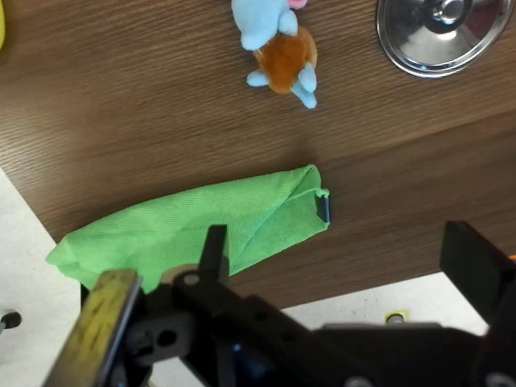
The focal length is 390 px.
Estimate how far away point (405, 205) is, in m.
0.368
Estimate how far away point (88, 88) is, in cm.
30.3
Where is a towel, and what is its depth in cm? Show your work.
Location: (179, 220)
Edge pixels: (51, 264), (328, 207)
Size in pixels = √((328 - 51)² + (264 - 207)²) = 283 px
Real size ≈ 26.9 cm
Depth = focal length · real size / size in pixels = 390 · 26.9 / 283 = 37.1 cm
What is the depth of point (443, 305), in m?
1.337
